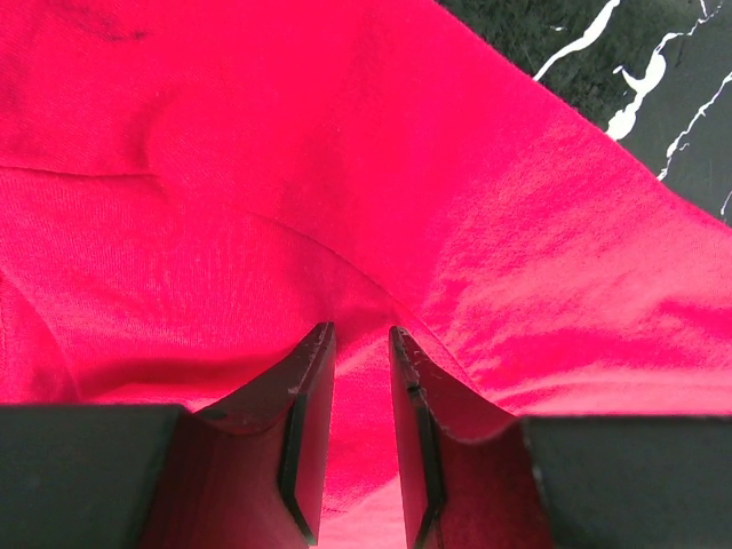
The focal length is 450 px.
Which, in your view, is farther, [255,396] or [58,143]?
[58,143]

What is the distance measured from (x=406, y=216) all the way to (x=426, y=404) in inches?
2.64

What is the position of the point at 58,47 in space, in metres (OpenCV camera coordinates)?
(-0.071, -0.053, 0.102)

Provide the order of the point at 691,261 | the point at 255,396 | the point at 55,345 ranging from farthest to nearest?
the point at 691,261
the point at 55,345
the point at 255,396

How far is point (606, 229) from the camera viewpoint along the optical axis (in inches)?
5.86

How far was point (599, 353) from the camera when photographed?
0.173m

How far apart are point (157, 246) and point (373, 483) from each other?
0.400 ft

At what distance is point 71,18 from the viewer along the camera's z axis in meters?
0.100

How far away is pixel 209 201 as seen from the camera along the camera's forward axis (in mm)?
124

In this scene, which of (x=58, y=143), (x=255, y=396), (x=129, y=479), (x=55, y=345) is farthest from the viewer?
(x=55, y=345)

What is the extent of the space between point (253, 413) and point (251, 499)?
0.020 meters

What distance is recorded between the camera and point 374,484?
17.8 cm

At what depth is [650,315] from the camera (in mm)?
172

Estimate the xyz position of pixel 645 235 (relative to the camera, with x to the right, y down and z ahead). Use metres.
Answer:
(0.096, -0.015, 0.153)

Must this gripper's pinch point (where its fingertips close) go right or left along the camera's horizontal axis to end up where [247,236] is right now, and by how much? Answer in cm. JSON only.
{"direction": "left", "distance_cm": 3.3}

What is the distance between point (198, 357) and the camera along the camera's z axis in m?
0.146

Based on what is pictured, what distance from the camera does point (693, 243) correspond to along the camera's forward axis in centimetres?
15.9

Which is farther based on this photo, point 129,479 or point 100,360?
point 100,360

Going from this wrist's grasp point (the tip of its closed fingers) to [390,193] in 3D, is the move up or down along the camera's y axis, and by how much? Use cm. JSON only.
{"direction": "up", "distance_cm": 4.4}

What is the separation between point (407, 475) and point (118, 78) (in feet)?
0.379

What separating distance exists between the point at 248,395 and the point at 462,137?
90mm

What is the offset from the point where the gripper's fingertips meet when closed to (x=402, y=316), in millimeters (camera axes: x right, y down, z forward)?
(14, -7, 3)

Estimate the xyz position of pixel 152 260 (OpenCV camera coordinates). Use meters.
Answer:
(-0.062, -0.005, 0.128)

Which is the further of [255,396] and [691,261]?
[691,261]

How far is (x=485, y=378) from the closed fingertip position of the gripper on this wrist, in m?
0.054

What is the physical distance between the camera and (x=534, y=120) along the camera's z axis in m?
0.127

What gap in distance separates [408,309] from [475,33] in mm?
84
